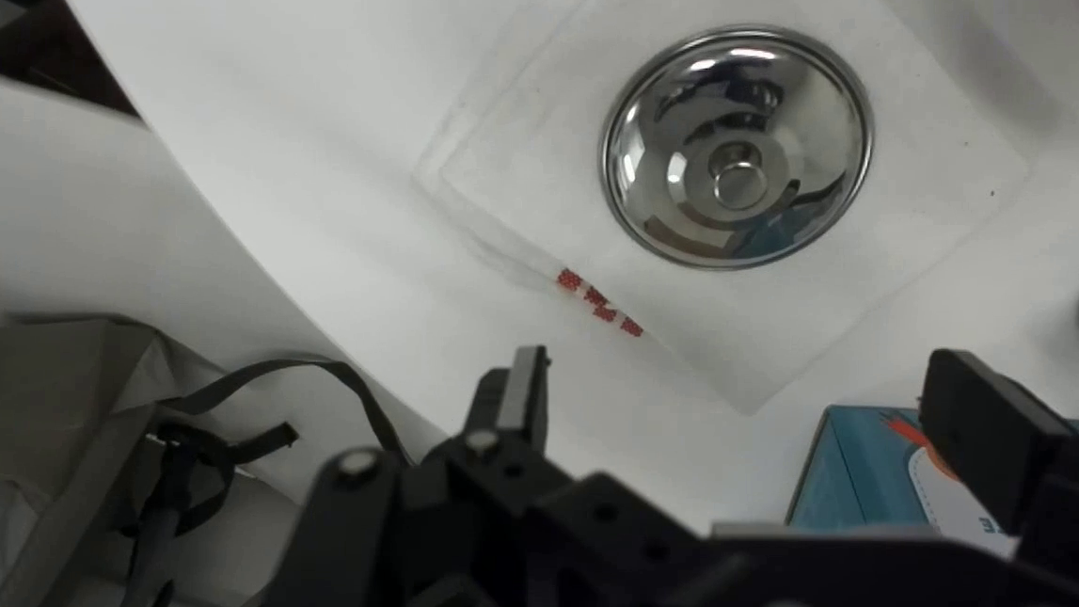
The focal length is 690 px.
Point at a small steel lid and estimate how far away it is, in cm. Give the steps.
Location: (737, 126)
Edge pixels: (601, 147), (870, 147)
Size in the image = 870 - 601 = 269 px
Physical size ~ 9.2 cm
Distance from the camera = focal length * physical size / size in the image = 690 * 9.2 / 269 = 23.6 cm
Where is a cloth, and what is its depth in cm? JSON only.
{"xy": [750, 322], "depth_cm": 28.8}
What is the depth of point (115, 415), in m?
0.51
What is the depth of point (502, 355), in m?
0.32
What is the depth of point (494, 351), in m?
0.32
